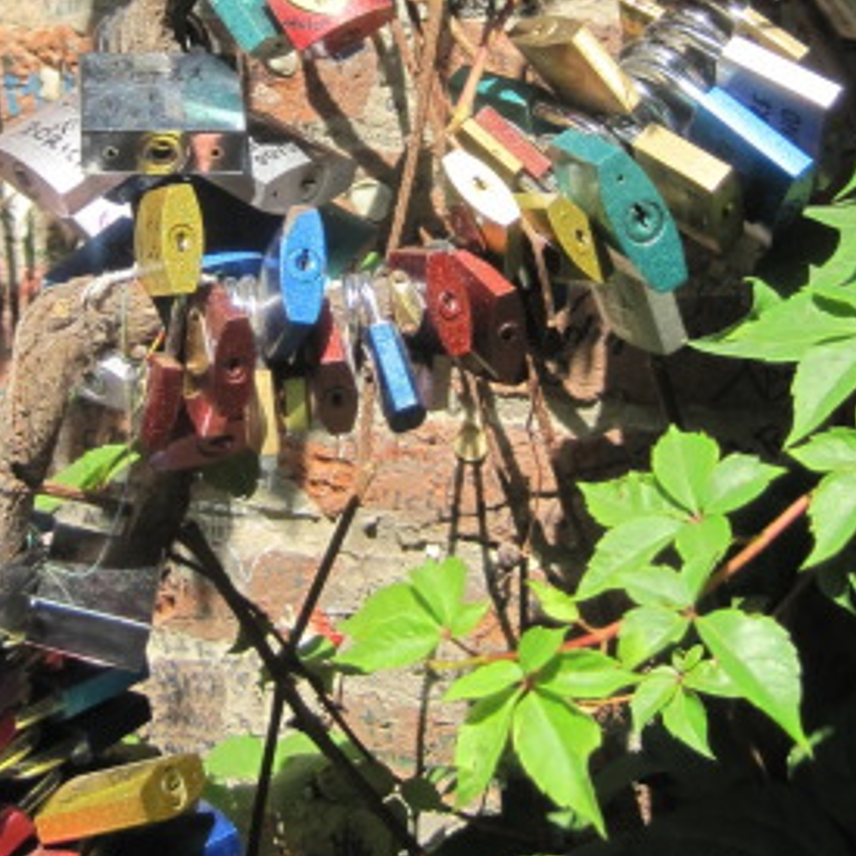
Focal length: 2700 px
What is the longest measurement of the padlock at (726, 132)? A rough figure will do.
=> I make the padlock at (726, 132) about 0.06m.
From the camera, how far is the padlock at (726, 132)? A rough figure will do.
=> The camera is 0.75m from the padlock at (726, 132).
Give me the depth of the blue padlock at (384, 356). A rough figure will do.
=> 0.73m or so.
